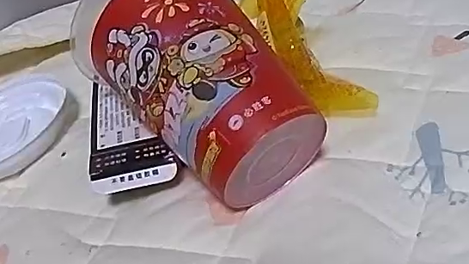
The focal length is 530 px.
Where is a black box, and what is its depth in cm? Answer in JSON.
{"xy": [128, 150], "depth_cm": 24.8}
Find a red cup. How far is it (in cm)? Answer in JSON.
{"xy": [198, 69], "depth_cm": 20.7}
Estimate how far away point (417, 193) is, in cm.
23.5
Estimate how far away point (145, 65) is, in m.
0.21
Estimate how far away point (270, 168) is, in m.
0.22
